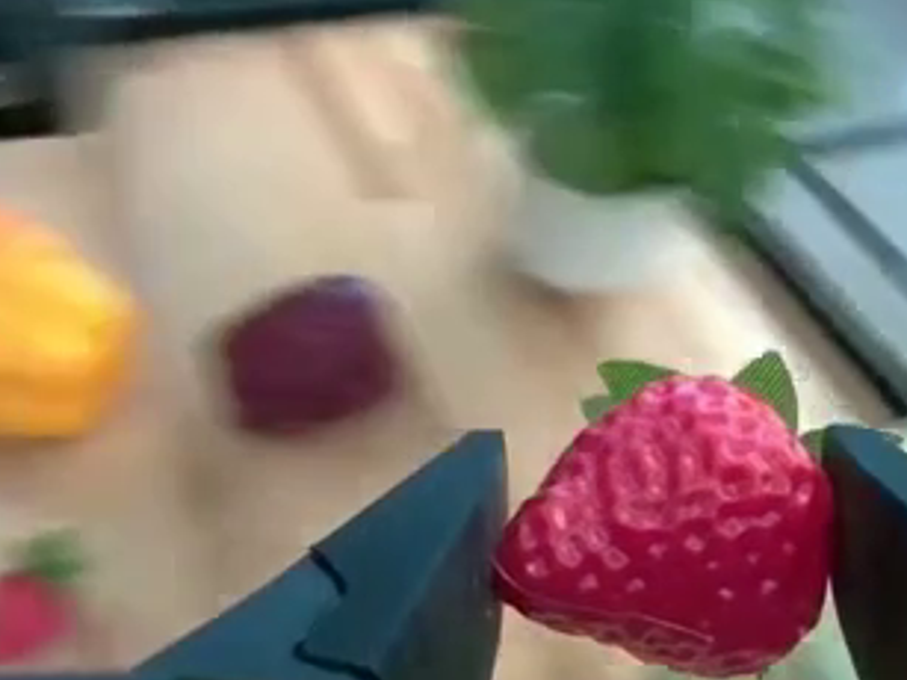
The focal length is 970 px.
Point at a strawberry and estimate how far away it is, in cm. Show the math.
Pixel: (666, 545)
Endpoints: (548, 473), (827, 569)
Size in pixels = sqrt((827 - 548)^2 + (569 - 473)^2) = 295 px
Real size ≈ 3.0 cm
Distance = focal length * real size / size in pixels = 970 * 3.0 / 295 = 9.9 cm
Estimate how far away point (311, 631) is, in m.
0.064
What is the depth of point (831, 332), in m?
0.566
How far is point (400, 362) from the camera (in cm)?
49.3
